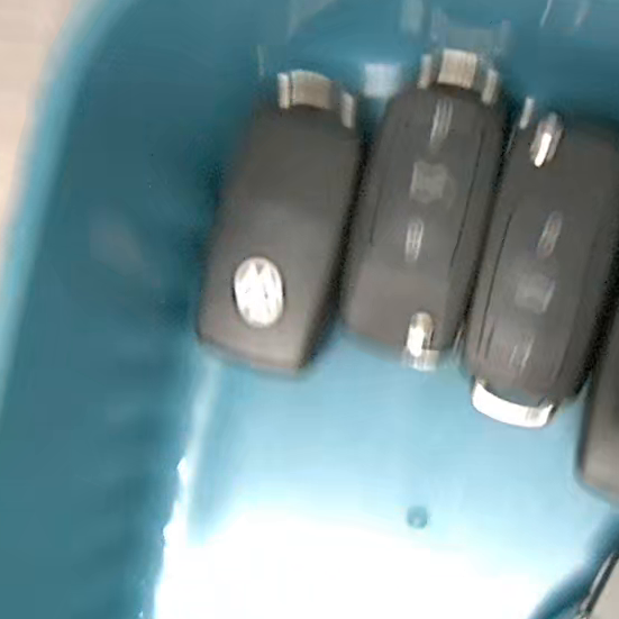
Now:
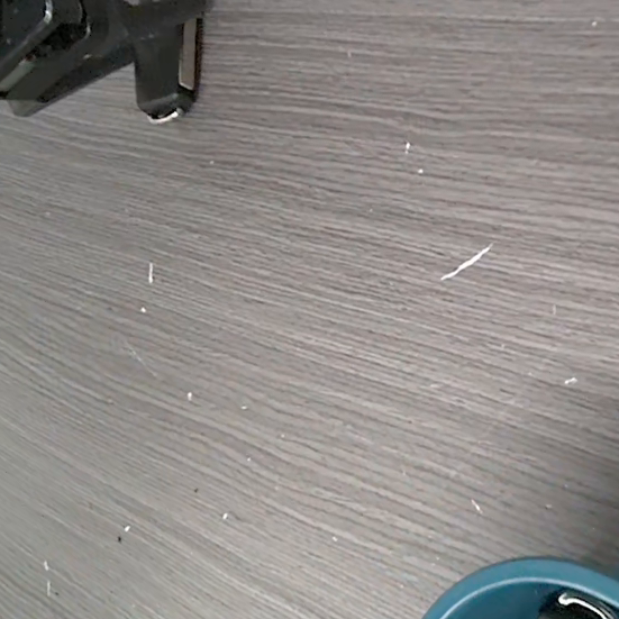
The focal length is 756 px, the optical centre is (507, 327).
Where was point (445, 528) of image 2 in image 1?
hidden
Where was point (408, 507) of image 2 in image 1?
[49, 45]
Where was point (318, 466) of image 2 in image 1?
out of view
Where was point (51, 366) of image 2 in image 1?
out of view
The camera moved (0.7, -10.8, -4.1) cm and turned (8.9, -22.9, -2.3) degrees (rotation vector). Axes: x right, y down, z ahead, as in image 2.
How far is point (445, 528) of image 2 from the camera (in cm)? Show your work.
In image 1: hidden, so can't triangulate
Depth ~ 29.2 cm
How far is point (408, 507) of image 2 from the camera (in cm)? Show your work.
In image 1: (49, 45)
Lens distortion: small, but non-square pixels can throw off triangulation
Depth ~ 30.1 cm
